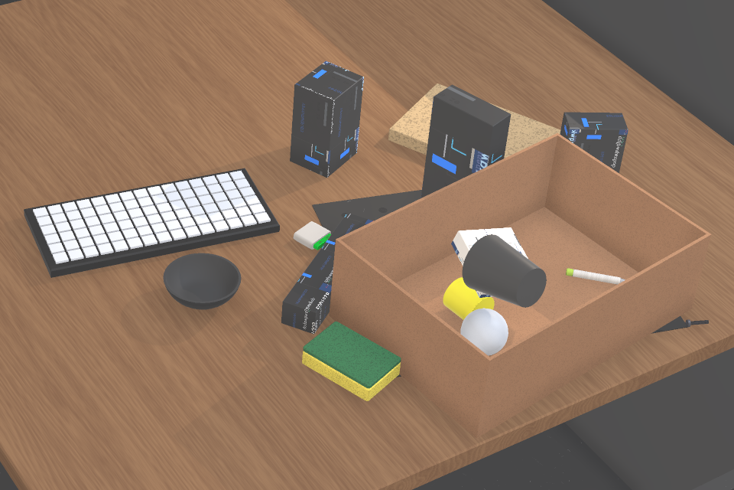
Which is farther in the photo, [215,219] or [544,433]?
[544,433]

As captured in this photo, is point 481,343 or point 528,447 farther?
point 528,447

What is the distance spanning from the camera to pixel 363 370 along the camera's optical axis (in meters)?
1.944

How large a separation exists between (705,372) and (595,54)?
1.715 ft

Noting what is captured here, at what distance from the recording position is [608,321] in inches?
77.98

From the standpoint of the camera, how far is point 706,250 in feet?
6.755

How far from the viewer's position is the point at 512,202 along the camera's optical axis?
219.6 centimetres

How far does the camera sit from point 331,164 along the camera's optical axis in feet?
7.444

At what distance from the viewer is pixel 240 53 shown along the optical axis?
8.201ft

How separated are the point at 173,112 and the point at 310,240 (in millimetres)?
349

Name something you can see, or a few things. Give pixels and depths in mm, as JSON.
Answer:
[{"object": "cylinder", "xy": [465, 299], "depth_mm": 2037}, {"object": "box", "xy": [326, 119], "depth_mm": 2220}]

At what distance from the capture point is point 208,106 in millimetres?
2387

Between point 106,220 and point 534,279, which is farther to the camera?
point 106,220

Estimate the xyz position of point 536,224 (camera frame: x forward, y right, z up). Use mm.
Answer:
(2225, 224, 27)

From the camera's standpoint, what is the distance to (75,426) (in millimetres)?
1877

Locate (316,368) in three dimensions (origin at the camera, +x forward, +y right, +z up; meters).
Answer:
(1.969, -0.059, -0.145)

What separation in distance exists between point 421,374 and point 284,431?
0.574 feet

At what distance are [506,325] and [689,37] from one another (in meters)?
0.654
